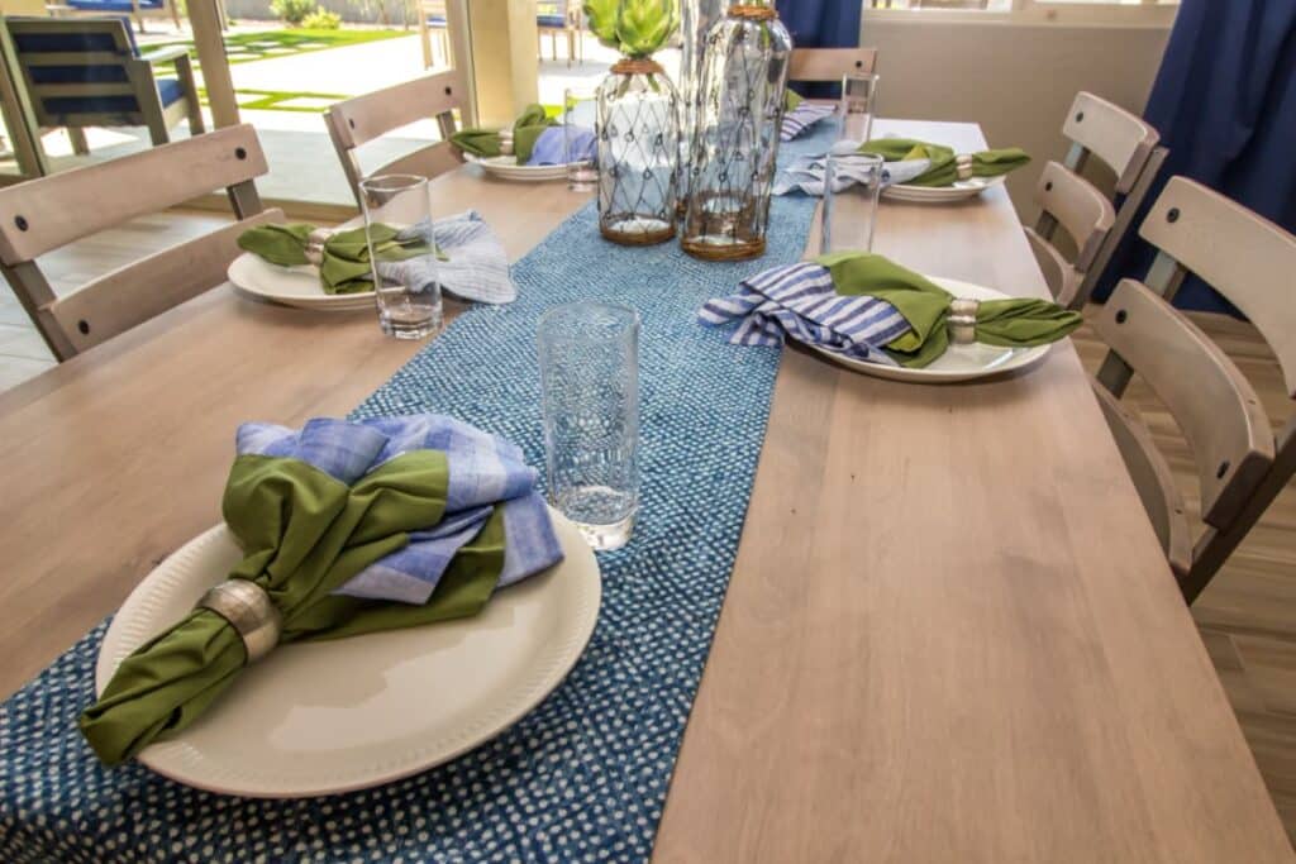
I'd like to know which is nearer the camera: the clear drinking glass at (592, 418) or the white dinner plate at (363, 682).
white dinner plate
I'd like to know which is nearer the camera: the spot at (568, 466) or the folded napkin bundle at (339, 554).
folded napkin bundle at (339, 554)
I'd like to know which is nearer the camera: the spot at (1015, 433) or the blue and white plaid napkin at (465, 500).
blue and white plaid napkin at (465, 500)
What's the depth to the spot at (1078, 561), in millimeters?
680
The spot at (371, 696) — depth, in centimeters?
55.9
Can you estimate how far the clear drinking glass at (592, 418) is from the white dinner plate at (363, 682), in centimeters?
22.4
